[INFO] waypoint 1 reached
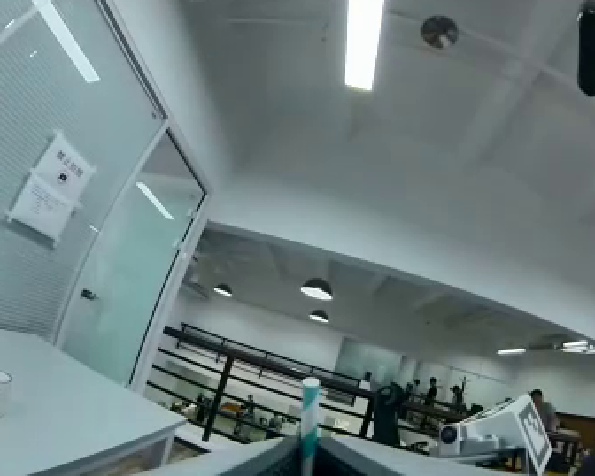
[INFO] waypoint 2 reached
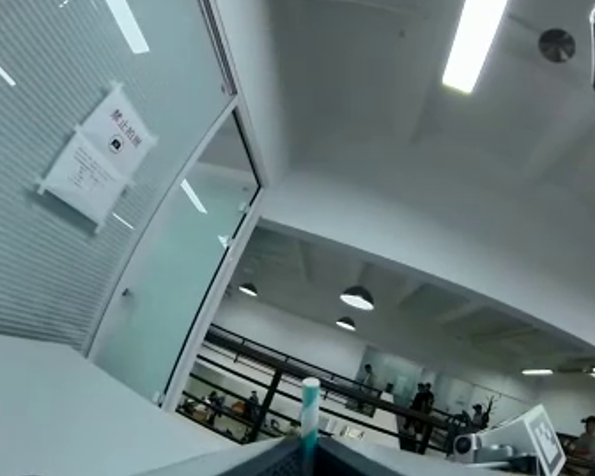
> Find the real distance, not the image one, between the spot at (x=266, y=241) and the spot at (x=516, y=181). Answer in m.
~3.78 metres.
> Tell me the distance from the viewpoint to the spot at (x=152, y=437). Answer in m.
~0.51 metres.
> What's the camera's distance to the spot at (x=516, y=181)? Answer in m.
~2.61 metres.
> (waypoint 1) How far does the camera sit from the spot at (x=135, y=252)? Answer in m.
~1.98 metres.
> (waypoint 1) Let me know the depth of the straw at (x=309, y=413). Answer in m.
~0.08 metres.
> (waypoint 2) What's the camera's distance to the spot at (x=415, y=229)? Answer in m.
~2.43 metres.
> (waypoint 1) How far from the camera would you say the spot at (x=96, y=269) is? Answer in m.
~1.59 metres.
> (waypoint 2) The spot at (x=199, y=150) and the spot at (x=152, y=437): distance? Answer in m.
~1.42 metres.
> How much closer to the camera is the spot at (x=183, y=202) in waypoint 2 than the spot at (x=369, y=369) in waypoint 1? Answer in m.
2.55 metres.
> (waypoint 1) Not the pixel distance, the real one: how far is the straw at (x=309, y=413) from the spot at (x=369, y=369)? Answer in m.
~4.83 metres.
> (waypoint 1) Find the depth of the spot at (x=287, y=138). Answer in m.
~3.28 metres.
